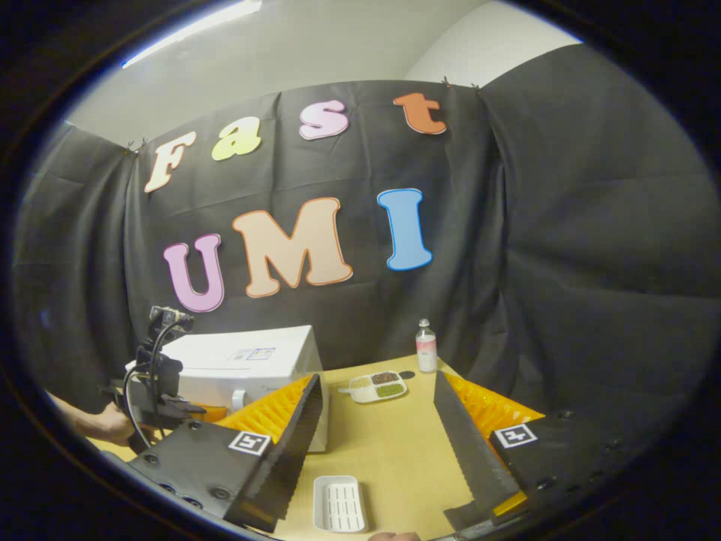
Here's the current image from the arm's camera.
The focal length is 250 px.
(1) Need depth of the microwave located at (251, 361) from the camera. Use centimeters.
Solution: Maybe 38.9 cm.
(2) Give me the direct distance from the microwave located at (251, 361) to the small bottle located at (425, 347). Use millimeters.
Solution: Somewhere around 489 mm.
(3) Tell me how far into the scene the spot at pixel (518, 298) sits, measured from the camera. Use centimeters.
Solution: Close to 79.3 cm.
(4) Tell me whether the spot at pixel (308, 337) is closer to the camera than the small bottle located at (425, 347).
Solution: Yes
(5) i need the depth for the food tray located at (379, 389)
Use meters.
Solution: About 0.621 m from the camera.
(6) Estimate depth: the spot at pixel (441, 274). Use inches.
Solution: Close to 33.5 in.
